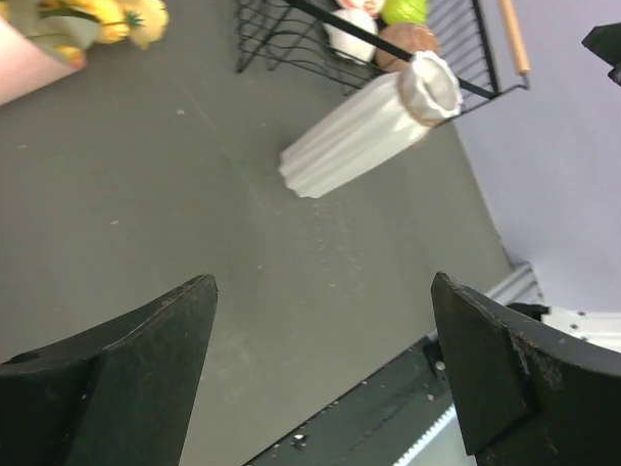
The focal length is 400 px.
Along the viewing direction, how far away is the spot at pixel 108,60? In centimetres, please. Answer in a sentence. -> The distance between the lens and the spot at pixel 108,60 is 45.0 cm.
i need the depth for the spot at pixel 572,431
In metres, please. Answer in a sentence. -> Relative to the camera, the spot at pixel 572,431 sits at a depth of 0.063 m.
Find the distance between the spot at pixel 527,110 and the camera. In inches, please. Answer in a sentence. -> The estimated depth of the spot at pixel 527,110 from the camera is 30.8 in.
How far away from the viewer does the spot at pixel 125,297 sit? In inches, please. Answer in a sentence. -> Measured from the camera, the spot at pixel 125,297 is 15.7 in away.
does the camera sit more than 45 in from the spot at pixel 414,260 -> No
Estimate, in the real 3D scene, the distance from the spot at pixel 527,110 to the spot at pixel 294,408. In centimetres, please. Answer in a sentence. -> The real-world distance between the spot at pixel 527,110 and the spot at pixel 294,408 is approximately 71.2 cm.
